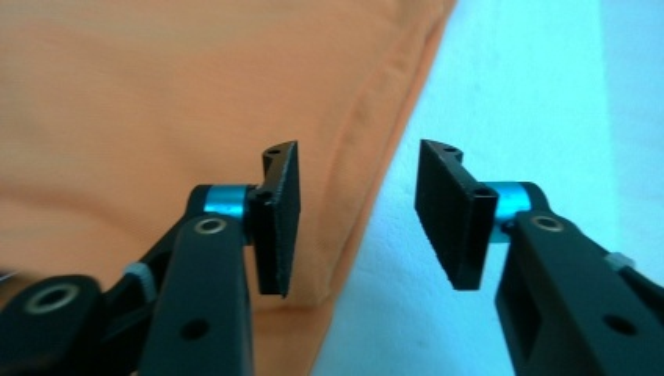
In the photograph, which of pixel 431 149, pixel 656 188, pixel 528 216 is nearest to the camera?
pixel 528 216

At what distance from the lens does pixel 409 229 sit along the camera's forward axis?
0.452 feet

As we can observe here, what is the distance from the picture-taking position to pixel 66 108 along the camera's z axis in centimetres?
16.7

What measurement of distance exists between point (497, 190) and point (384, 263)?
5.8 centimetres

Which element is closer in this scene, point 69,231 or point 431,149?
point 431,149

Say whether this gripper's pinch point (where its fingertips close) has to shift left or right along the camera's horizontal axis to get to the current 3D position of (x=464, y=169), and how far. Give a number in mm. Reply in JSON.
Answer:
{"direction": "right", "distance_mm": 26}

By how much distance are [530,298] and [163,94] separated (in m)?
0.18

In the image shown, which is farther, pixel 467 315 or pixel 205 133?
pixel 205 133

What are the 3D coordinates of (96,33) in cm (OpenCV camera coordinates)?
(-13.5, -8.8, 19.4)

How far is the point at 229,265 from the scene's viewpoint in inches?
2.47

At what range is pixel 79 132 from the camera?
16.0cm

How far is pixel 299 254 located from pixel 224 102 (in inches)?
3.67

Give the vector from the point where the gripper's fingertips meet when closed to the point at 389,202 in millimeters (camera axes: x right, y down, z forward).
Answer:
(15, 0, 32)

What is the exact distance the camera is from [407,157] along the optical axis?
156 mm

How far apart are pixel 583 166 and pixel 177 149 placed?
185 millimetres

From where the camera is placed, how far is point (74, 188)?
0.14 m

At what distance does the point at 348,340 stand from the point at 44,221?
12.3 centimetres

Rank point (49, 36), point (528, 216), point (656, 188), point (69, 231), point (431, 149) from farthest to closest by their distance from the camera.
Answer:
point (49, 36) → point (656, 188) → point (69, 231) → point (431, 149) → point (528, 216)

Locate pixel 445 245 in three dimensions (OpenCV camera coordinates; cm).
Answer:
(3.1, 1.5, 9.1)

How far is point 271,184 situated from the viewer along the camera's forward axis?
86mm

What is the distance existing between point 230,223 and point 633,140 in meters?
0.19

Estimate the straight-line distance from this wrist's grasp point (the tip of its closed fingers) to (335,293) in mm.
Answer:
36

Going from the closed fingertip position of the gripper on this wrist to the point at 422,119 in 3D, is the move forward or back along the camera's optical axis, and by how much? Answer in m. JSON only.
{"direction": "forward", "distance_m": 0.055}

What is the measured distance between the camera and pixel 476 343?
0.12m

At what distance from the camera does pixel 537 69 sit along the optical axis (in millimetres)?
187

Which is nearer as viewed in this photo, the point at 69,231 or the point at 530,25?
the point at 69,231

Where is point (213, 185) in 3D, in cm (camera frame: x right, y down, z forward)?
(-3.2, -0.1, 9.2)
